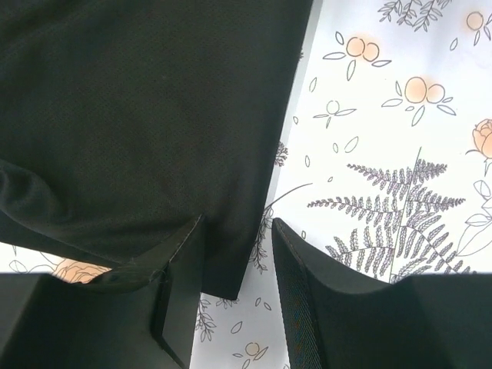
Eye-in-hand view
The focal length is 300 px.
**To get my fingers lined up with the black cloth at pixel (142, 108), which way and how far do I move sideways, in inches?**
Left: 1.9 inches

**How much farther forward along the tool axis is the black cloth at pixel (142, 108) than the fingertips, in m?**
Roughly 0.044 meters

